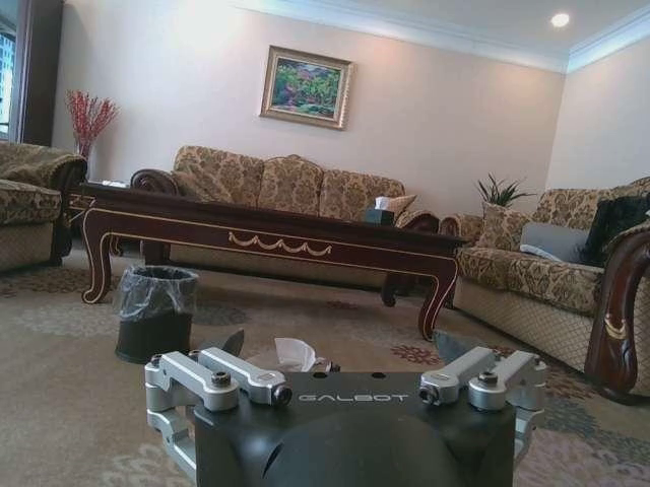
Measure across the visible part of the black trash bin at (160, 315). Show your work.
True span: about 21.0 cm
Opposite edges: (117, 311), (191, 319)
Span in the image = sqrt((191 - 117)^2 + (319 - 311)^2) = 74 px
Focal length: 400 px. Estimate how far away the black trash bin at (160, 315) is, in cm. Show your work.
Distance from the camera = focal length * true span / span in the image = 400 * 21.0 / 74 = 113.5 cm
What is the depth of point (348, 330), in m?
1.873
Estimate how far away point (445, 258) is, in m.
1.847
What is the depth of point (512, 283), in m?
2.027
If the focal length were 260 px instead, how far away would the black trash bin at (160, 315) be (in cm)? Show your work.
Distance from the camera = focal length * true span / span in the image = 260 * 21.0 / 74 = 73.8 cm
